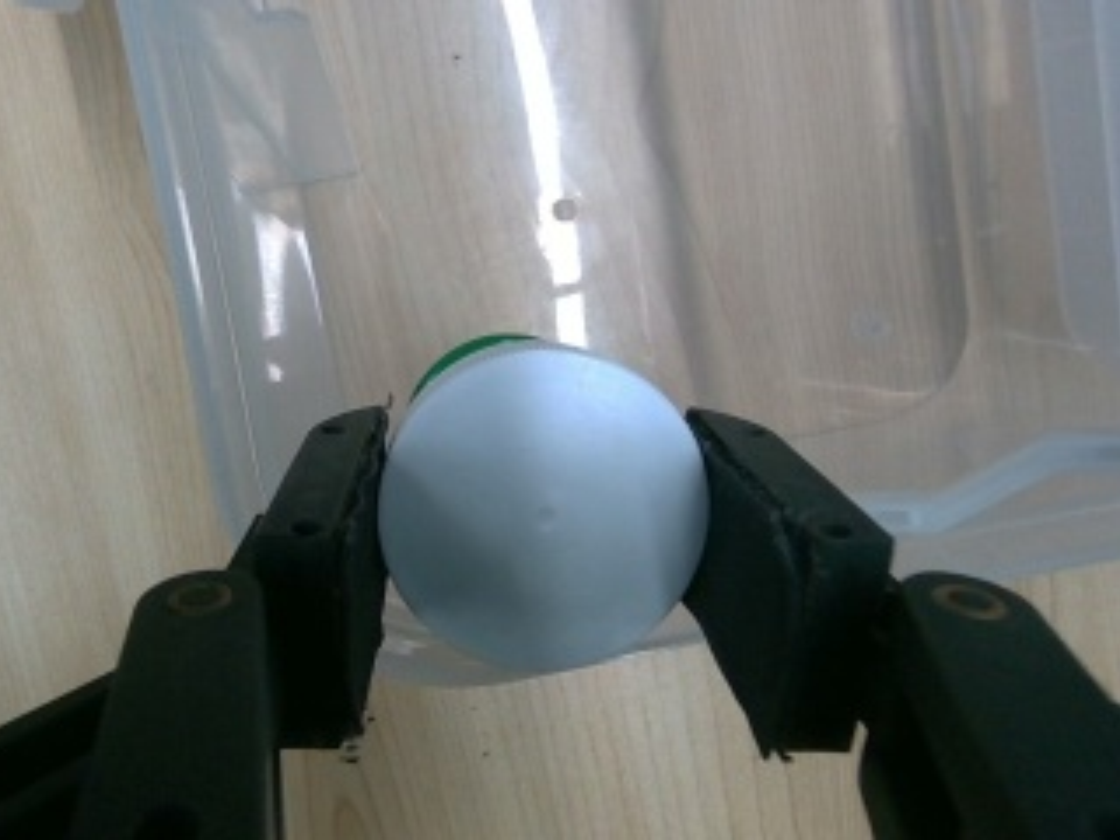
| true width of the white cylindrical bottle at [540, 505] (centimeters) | 3.9 |
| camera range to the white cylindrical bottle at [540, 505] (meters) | 0.088 |
